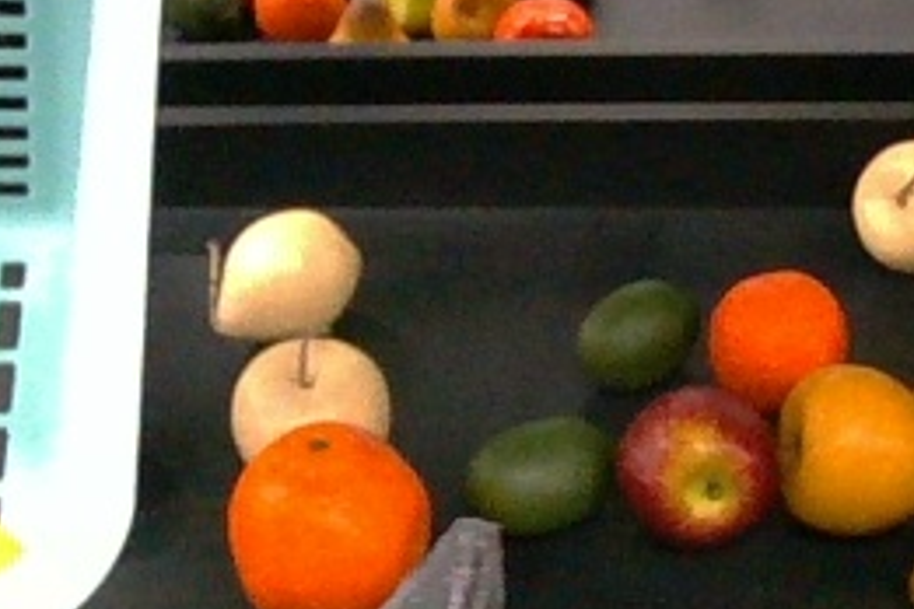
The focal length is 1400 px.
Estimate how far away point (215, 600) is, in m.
0.701
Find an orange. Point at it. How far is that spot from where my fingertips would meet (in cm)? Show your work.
Where the fingertips would meet: pixel (747, 575), depth ≈ 10.0 cm
Orange: pixel (330, 516), depth ≈ 64.5 cm
Ahead = object depth − fingertip depth = 64.5 − 10.0 = 54.5 cm
Right of the fingertips ≈ -15.0 cm
Down from the fingertips ≈ 9.5 cm
Total distance = √(ahead² + right² + down²) = √(54.5² + (-15.0)² + 9.5²) = 57.3 cm
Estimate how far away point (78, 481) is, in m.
0.313
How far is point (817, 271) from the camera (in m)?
0.957
